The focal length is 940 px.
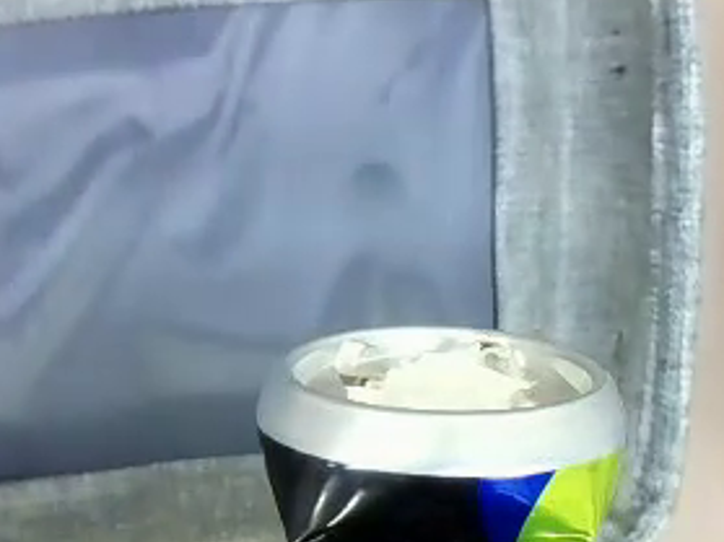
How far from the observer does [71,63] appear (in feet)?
0.968

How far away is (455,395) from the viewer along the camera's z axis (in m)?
0.116

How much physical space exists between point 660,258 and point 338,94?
0.387 feet

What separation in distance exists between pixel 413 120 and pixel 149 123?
0.089 meters

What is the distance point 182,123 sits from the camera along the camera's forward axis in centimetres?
30.5

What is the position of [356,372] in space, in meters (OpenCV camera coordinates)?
(-0.001, 0.013, 0.122)

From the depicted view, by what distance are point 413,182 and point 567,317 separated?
0.073 metres

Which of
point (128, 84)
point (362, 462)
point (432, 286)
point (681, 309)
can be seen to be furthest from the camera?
point (432, 286)

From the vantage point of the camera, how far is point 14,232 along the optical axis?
29.9 cm

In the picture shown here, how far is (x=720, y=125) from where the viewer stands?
1.134ft

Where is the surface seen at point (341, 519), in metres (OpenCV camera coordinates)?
(-0.002, 0.029, 0.108)

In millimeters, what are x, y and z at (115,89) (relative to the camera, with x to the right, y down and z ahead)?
(-80, -61, 299)

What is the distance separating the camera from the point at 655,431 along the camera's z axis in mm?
283

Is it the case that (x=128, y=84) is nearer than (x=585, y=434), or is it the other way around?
(x=585, y=434)

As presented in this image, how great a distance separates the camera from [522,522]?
108 millimetres

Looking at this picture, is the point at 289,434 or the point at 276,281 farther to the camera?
the point at 276,281

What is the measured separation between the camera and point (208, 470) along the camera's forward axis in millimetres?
322

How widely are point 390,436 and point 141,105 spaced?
221 millimetres

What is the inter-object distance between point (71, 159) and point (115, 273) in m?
0.041

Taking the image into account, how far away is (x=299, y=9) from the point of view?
1.004 feet

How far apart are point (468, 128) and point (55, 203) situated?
14.2cm

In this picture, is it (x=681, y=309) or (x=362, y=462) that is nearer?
(x=362, y=462)

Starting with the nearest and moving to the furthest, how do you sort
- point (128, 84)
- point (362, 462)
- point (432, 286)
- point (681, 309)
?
point (362, 462) < point (681, 309) < point (128, 84) < point (432, 286)
